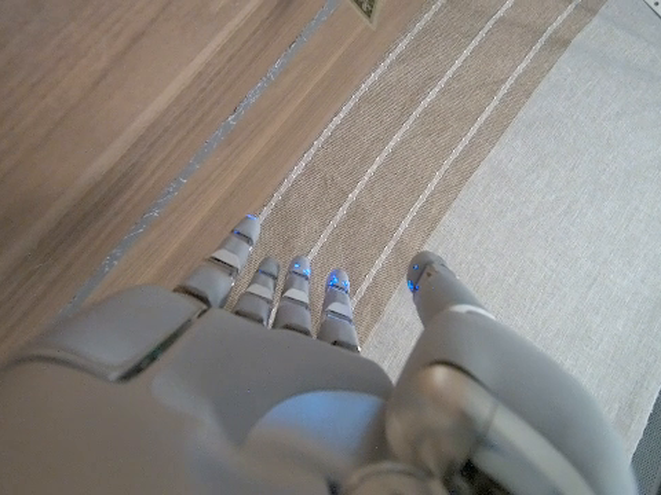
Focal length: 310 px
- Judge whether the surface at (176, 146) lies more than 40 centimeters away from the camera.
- no
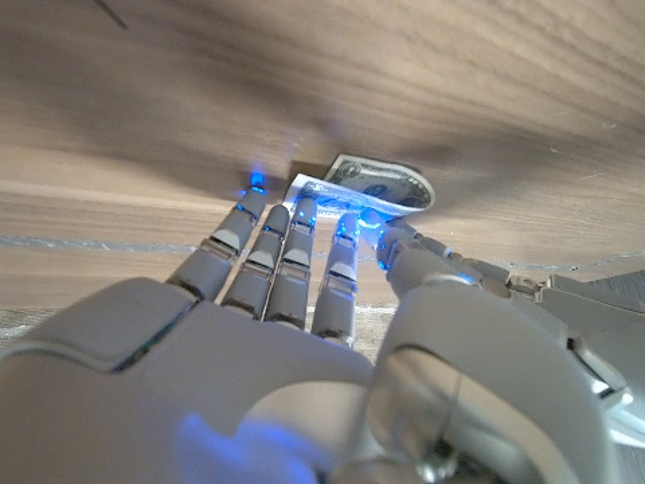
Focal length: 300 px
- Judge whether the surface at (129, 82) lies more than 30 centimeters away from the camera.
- no
